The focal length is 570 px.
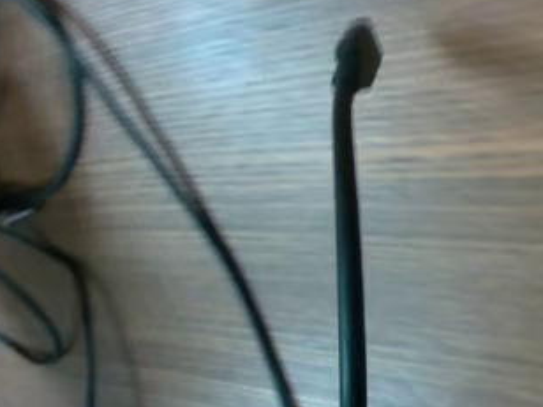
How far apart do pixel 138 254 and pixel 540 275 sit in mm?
165

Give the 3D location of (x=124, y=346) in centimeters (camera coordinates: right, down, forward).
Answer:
(-6.7, 6.6, 27.3)

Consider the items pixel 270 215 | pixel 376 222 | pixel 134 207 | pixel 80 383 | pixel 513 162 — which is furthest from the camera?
pixel 80 383

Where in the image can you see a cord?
(348,252)

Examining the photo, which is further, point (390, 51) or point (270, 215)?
point (270, 215)

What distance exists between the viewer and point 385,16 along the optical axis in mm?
171

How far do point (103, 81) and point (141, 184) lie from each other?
0.144ft

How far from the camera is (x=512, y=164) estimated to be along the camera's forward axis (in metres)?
0.16

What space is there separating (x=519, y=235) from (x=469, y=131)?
0.03 meters

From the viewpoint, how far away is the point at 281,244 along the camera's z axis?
0.21 m

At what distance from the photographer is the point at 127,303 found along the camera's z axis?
0.872ft

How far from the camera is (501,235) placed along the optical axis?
0.16m

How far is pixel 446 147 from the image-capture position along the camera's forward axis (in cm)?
16.7

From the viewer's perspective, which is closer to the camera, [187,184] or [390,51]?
[390,51]

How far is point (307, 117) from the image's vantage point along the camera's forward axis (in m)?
0.19

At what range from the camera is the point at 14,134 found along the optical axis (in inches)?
11.29

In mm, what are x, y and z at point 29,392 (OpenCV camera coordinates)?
(-131, 104, 329)

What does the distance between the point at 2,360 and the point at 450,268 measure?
0.27 meters
